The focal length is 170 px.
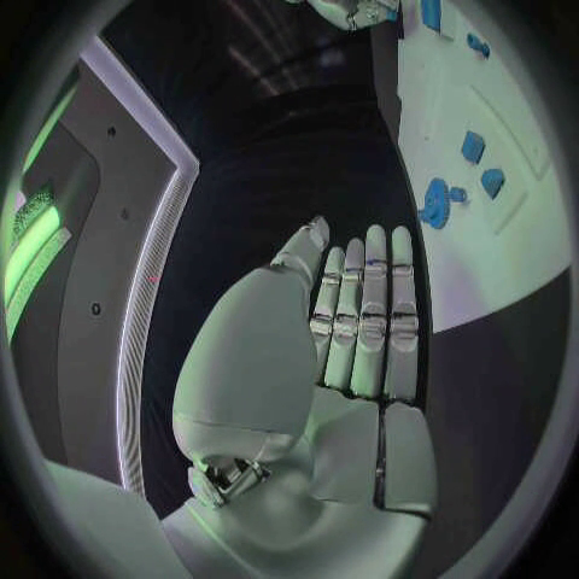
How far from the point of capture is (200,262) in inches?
39.61

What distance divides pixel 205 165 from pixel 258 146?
79.0cm

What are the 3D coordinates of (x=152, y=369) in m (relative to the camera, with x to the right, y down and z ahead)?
(-1.070, 0.504, 0.928)

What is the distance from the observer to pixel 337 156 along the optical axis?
855mm

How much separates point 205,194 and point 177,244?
0.44m

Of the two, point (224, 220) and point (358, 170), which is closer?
point (358, 170)

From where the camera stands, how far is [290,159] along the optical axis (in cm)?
99.5

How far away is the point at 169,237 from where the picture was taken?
1293mm

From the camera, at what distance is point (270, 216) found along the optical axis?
0.89m

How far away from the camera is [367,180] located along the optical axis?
0.73 m

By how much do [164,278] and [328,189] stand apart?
54.67 inches

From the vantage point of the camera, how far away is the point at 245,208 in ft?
3.27

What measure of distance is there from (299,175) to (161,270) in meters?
1.35

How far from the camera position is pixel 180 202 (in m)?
1.40

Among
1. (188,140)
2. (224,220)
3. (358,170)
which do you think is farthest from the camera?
(188,140)

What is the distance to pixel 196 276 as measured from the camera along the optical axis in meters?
0.98

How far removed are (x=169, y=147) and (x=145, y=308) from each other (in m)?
1.40

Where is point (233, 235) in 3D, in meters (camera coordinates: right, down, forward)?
(-0.359, -0.263, 0.956)

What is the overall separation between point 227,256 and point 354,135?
1.06 meters

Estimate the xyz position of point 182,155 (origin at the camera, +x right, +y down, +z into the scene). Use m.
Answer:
(-1.253, -1.240, 1.395)

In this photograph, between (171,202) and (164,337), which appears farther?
(171,202)

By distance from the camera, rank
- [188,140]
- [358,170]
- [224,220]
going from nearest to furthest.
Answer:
[358,170] → [224,220] → [188,140]
